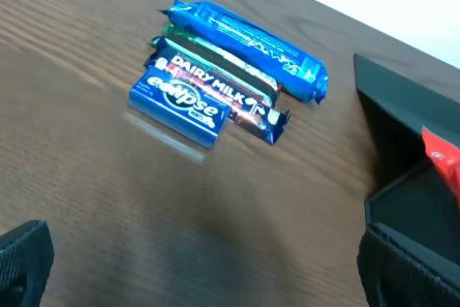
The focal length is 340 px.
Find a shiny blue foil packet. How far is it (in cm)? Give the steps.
Position in the image: (202, 17)
Opposite edges: (241, 58), (259, 27)
Apparent size = sqrt((259 - 241)^2 + (58 - 27)^2) = 36 px
Physical size ≈ 3.6 cm
Distance = focal length * physical size / apparent size = 340 * 3.6 / 36 = 34.0 cm
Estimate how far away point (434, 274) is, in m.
0.065
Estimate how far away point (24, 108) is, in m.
0.246
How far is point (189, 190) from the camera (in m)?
0.248
